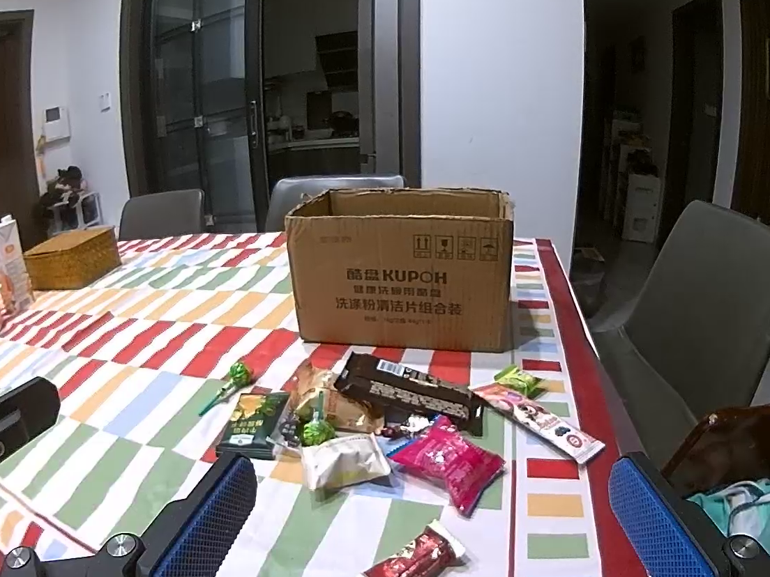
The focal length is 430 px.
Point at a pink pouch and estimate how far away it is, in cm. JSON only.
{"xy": [440, 454], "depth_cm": 29.3}
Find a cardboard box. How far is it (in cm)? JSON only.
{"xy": [386, 265], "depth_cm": 42.6}
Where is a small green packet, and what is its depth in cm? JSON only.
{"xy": [254, 417], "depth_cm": 34.7}
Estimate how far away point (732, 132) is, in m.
1.899
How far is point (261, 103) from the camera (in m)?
1.603
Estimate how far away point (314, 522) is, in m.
0.269
